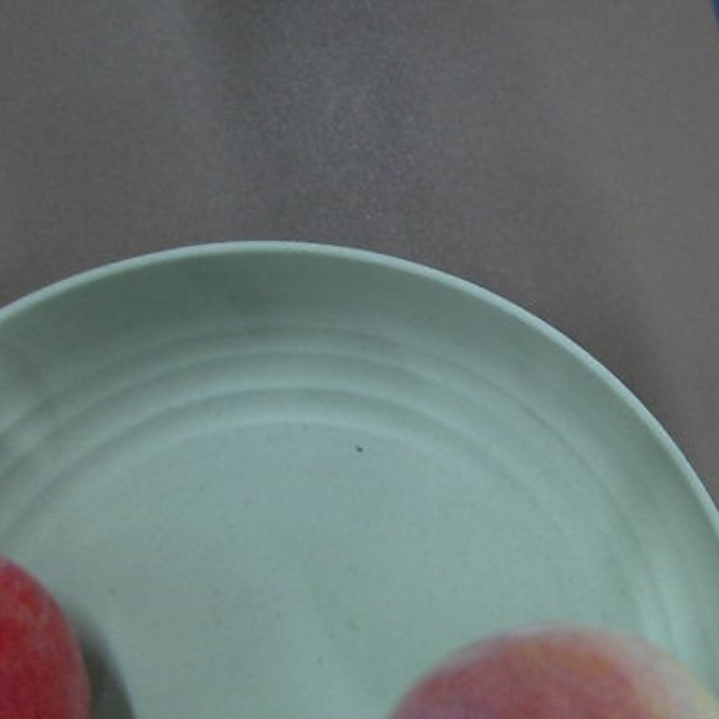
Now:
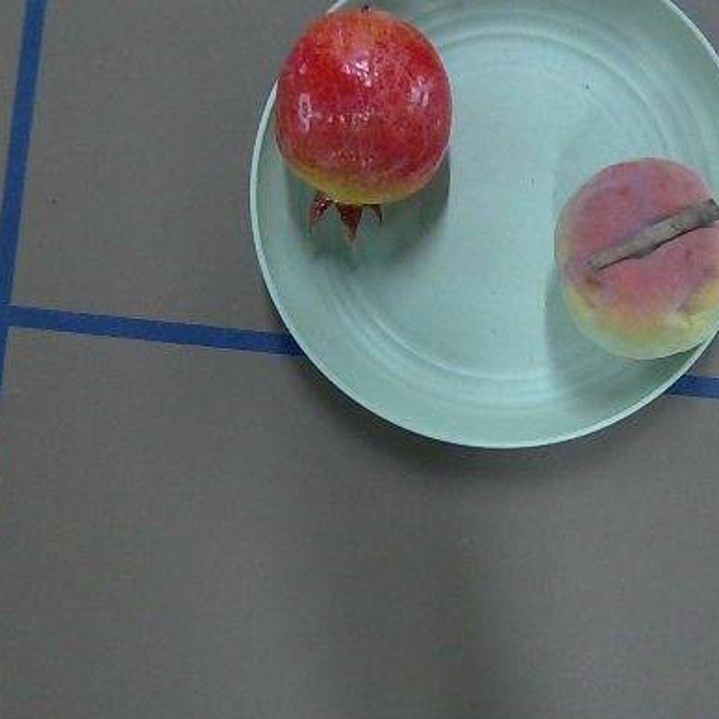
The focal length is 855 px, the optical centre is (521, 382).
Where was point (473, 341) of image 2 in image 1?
out of view
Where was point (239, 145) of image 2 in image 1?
out of view
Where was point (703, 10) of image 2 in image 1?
[509, 242]
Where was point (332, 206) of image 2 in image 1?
out of view
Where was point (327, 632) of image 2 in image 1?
out of view
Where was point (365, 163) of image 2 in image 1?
out of view
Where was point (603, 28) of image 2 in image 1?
[348, 342]
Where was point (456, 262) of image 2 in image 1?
out of view
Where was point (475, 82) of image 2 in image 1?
[144, 520]
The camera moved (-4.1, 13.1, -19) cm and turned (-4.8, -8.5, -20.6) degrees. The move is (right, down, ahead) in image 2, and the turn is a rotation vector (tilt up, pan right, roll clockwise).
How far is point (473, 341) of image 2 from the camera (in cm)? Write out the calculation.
In image 1: out of view, so can't triangulate
Depth ≈ 41.0 cm
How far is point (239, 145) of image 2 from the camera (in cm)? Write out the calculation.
In image 1: out of view, so can't triangulate
Depth ≈ 41.6 cm
